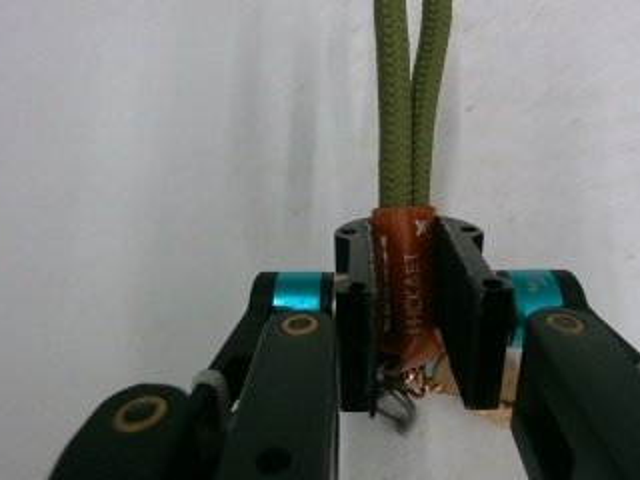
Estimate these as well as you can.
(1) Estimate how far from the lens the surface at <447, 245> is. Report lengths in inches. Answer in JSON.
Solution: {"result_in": 3.4}
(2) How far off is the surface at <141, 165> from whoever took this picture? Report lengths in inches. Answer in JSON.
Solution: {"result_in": 5.9}
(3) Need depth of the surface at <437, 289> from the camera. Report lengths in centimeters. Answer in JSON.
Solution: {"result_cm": 9.2}
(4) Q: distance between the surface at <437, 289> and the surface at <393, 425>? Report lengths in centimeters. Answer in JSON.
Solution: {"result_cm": 5.8}
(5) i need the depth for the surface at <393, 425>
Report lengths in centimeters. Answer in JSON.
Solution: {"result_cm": 12.9}
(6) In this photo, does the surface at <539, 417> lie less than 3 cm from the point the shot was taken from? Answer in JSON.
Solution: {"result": false}
